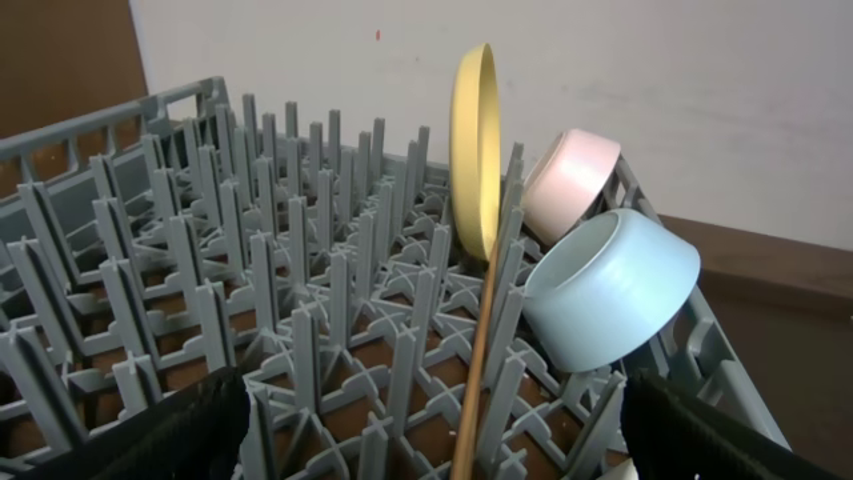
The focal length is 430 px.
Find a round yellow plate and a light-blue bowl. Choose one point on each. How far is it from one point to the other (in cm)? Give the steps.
Round yellow plate: at (475, 111), depth ≈ 29.3 cm
Light-blue bowl: at (611, 282), depth ≈ 24.1 cm
Offset across the image ≈ 13.1 cm
Depth offset = 29.3 − 24.1 = 5.2 cm
Straight-line distance = √(offset across the image² + depth offset²) = √(13.1² + 5.2²) = 14.1 cm
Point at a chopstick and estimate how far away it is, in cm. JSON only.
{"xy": [463, 452], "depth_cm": 22.4}
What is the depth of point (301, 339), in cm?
22.2
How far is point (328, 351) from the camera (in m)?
0.293
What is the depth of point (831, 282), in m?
0.489
